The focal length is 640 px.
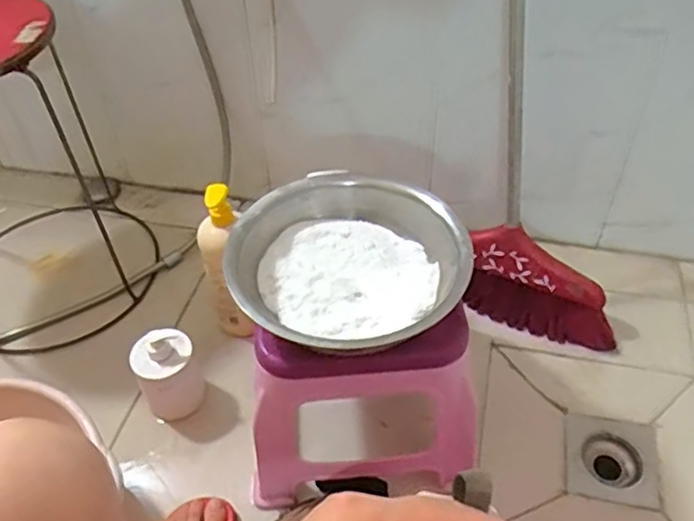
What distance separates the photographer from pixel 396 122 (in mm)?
1046

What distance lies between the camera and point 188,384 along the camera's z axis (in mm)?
911

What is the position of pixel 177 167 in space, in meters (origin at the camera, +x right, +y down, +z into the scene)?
(-0.355, -0.195, 1.331)

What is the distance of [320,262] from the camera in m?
0.736

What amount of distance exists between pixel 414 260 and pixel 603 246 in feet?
1.665

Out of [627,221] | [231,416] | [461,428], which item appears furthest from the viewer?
[627,221]

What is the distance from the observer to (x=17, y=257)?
44.70 inches

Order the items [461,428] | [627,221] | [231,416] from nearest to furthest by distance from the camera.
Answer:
[461,428], [231,416], [627,221]

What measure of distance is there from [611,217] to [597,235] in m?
0.043

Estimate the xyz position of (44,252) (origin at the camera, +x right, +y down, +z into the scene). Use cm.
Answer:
(-54.7, -1.4, 114.7)

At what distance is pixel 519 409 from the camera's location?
2.995 ft

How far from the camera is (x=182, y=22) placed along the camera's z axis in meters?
1.132

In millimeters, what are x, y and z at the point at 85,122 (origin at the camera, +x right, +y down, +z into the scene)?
(-487, -256, 1184)

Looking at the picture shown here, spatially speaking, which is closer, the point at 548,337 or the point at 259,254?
the point at 259,254

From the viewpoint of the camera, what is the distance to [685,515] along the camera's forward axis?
791 mm

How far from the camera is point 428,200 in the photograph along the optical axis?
28.39 inches

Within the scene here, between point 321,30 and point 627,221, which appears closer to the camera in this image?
point 321,30

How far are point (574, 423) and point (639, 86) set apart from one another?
19.24 inches

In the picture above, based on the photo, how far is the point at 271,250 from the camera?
736mm

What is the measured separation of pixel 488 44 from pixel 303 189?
0.405m

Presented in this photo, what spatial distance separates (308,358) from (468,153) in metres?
0.525

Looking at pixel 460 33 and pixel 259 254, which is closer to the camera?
pixel 259 254

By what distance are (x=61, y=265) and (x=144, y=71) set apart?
38.4 cm
